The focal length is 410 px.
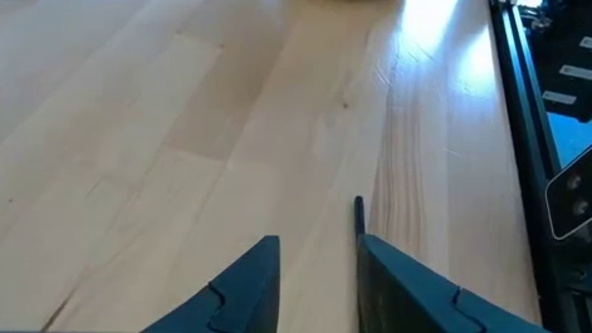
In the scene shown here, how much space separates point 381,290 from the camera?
84 mm

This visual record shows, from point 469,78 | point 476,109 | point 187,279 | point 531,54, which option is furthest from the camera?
point 531,54

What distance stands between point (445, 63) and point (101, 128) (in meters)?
0.300

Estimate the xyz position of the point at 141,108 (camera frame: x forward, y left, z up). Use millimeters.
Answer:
(287, 111, 41)

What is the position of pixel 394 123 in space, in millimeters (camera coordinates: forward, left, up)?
(314, -73, 32)

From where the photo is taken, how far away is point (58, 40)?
0.330 m

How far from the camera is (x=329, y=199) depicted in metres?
0.254

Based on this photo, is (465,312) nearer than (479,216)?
Yes

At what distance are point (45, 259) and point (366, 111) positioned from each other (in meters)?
0.237

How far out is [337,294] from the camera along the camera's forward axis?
0.211 metres

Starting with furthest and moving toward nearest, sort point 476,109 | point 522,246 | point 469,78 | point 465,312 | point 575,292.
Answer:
point 469,78
point 476,109
point 522,246
point 575,292
point 465,312

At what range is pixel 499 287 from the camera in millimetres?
229

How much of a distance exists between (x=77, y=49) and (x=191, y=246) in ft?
0.705

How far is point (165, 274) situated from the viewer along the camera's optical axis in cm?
20.4

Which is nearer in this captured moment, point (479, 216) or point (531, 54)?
point (479, 216)

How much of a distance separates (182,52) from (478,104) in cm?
24.9

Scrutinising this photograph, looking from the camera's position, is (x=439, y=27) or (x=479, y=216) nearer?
(x=479, y=216)

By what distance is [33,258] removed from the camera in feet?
0.653

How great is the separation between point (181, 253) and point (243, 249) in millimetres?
33

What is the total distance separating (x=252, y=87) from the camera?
321mm

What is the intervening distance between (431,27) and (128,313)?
391 mm

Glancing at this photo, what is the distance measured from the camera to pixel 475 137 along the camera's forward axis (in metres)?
0.316

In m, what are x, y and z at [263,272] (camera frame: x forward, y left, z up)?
(0.081, 0.007, -0.021)
